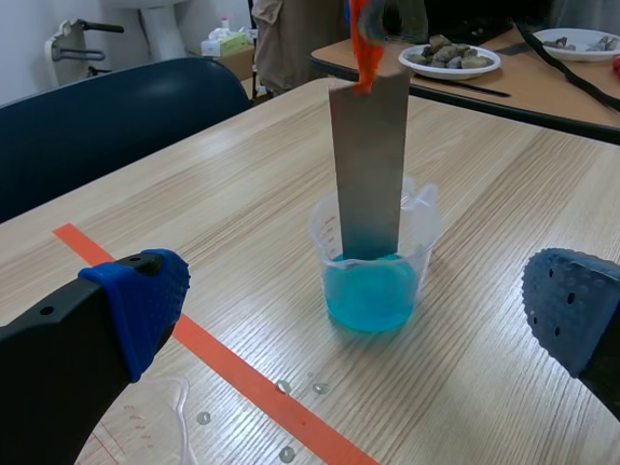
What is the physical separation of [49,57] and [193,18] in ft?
2.783

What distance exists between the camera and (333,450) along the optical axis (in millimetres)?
260

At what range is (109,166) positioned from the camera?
0.616 m

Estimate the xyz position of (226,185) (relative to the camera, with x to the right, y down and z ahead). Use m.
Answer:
(-0.101, -0.058, 0.525)

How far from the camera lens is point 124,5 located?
215.7cm

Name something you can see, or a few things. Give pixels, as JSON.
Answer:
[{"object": "beaker", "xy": [373, 265]}]

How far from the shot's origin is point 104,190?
53.7 cm

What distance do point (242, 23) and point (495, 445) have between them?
103.66 inches

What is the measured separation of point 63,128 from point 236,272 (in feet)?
1.224

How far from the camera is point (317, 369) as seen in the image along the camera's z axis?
309mm

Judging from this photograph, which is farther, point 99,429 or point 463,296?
point 463,296

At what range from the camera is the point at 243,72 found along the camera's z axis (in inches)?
88.65

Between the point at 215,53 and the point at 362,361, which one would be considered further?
the point at 215,53

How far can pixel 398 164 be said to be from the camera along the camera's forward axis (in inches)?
9.45

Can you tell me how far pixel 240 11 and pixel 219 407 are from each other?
8.422ft

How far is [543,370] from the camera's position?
29.4 cm

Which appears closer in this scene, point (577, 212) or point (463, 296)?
point (463, 296)

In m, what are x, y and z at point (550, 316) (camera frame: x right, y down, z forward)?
(0.054, 0.019, 0.092)
